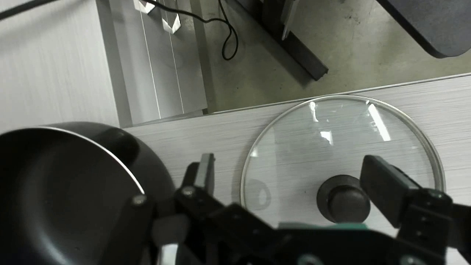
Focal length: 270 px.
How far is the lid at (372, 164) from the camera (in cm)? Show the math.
Actual size ≈ 24.3 cm
Opposite edges: (247, 157), (442, 168)
Size in the image = √((442 − 247)² + (168 − 157)²) = 195 px
Depth = focal length × actual size ÷ size in the image = 270 × 24.3 ÷ 195 = 33.6 cm
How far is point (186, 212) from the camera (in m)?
0.11
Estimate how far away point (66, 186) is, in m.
0.39
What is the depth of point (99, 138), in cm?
26.7
